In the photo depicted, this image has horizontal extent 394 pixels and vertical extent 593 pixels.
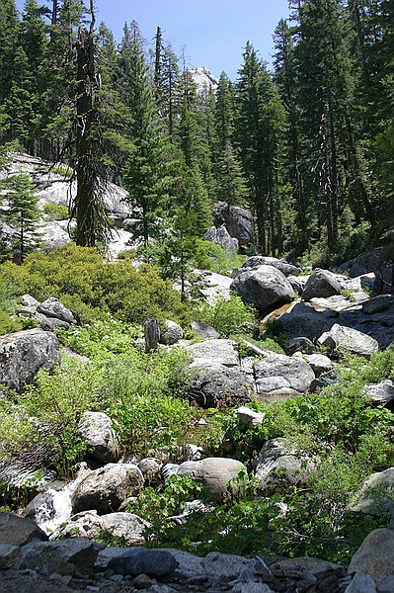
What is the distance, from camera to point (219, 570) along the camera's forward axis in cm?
363

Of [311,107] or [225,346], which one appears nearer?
[225,346]

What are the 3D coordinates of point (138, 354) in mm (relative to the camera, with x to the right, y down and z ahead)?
(-1297, 1286, 11906)

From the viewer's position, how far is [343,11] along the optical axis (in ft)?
110

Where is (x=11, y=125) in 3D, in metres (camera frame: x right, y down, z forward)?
(-15.29, -14.11, 44.06)

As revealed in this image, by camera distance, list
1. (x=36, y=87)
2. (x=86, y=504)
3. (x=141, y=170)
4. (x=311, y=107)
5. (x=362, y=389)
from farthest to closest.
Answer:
1. (x=36, y=87)
2. (x=311, y=107)
3. (x=141, y=170)
4. (x=362, y=389)
5. (x=86, y=504)

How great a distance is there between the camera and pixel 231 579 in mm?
3457

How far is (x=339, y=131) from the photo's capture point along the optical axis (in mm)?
35250

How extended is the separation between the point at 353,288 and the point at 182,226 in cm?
887

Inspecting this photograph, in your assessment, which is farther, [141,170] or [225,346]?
[141,170]

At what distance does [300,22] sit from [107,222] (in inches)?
1007

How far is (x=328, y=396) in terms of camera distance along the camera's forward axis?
7.74 meters

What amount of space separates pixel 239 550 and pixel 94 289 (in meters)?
11.5

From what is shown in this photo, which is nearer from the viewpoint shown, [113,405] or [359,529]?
[359,529]

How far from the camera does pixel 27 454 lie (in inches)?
281

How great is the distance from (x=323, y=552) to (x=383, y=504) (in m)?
0.92

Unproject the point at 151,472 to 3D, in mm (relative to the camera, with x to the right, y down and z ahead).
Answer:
(-604, 2343, 7109)

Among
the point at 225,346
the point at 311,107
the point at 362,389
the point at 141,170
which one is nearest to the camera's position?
the point at 362,389

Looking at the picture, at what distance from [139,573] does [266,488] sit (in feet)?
9.83

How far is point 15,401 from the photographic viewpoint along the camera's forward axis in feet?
29.4

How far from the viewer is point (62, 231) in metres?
27.2

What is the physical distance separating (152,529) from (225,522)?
0.70m

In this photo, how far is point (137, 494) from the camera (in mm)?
6621
